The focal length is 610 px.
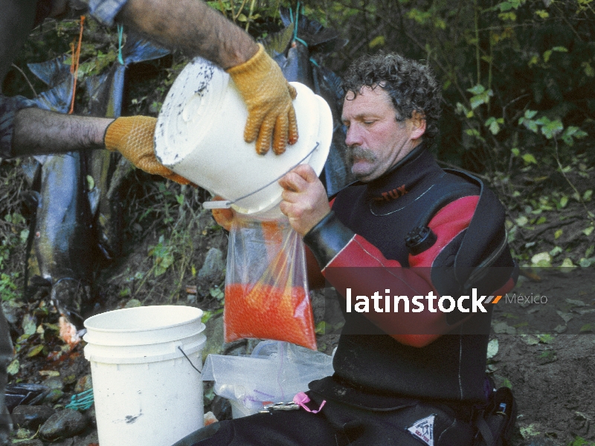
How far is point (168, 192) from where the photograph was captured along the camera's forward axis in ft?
15.7

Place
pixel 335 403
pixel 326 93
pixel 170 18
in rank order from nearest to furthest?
1. pixel 170 18
2. pixel 335 403
3. pixel 326 93

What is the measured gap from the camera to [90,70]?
4697 millimetres

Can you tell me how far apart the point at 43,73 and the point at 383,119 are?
3359 millimetres

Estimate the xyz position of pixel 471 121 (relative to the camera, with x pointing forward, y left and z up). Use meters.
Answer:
(5.12, -1.46, 0.85)

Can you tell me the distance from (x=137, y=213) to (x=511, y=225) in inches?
115

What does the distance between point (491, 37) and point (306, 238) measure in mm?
3931

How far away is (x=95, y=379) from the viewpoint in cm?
241

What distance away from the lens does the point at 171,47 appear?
175 centimetres

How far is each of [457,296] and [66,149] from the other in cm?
161

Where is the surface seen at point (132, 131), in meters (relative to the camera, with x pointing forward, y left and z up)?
(2.23, 0.60, 0.33)

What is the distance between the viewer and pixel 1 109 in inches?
90.4

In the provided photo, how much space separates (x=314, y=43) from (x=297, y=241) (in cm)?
204

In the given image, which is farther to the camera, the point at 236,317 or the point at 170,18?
the point at 236,317

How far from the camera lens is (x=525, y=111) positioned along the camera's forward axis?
16.1 feet

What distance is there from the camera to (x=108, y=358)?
7.65ft

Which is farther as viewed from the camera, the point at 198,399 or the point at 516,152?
the point at 516,152

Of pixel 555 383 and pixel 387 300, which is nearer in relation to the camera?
pixel 387 300

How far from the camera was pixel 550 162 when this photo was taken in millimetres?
5156

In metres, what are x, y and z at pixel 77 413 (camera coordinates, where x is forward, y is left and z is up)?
(3.25, 1.18, -1.02)

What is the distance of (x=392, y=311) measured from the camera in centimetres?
178

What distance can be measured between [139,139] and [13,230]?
3.49m

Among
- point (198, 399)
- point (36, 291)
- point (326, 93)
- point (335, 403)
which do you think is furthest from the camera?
point (36, 291)
